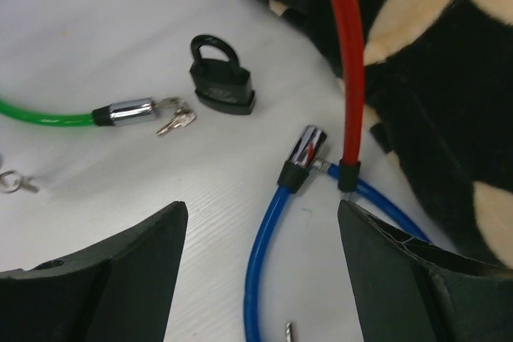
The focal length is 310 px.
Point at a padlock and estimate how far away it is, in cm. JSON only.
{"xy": [221, 78], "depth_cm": 26.2}
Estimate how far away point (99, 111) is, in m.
0.29
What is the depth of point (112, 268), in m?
0.07
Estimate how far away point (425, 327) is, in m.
0.07
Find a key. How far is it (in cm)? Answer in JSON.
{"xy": [184, 117], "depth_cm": 30.2}
